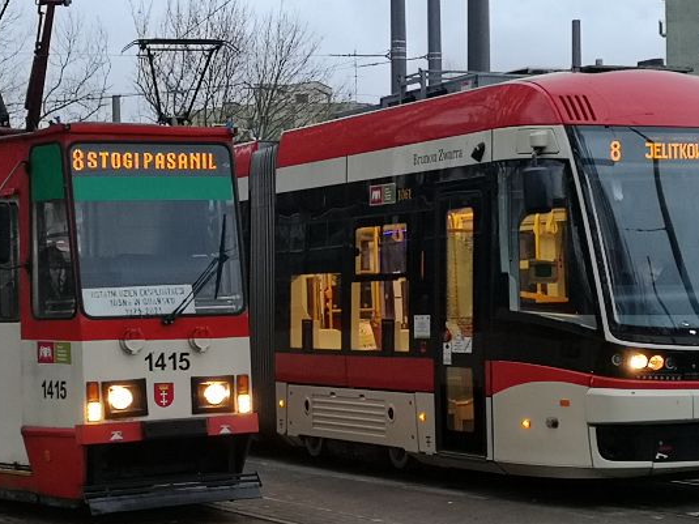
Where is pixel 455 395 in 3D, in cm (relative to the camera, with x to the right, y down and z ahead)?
(92, 116, 1370)

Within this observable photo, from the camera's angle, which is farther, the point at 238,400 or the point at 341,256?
the point at 341,256

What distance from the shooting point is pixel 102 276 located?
37.8ft

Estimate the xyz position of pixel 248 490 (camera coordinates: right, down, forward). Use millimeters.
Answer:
(-763, 1734, 11847)

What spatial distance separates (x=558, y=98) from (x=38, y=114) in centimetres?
839

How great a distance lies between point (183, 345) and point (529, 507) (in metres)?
3.22

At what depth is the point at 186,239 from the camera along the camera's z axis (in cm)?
1182

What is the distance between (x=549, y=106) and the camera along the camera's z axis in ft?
42.3

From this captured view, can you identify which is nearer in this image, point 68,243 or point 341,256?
point 68,243

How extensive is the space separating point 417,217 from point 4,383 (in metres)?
4.22

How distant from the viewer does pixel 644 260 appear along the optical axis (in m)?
12.4

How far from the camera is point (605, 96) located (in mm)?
13020

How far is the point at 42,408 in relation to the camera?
1170 centimetres

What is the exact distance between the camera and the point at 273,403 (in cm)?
1659

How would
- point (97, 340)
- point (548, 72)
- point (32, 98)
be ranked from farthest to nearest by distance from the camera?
point (32, 98), point (548, 72), point (97, 340)

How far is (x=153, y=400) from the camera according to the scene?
11.6 meters

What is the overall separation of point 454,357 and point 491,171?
1.67 meters

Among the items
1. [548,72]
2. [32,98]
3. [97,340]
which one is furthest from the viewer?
[32,98]

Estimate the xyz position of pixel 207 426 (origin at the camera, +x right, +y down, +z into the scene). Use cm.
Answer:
(-107, 123, 1169)

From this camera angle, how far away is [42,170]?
11746 mm

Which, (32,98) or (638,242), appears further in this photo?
(32,98)

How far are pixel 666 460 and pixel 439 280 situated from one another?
2766 mm

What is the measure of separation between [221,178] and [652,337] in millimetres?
3557
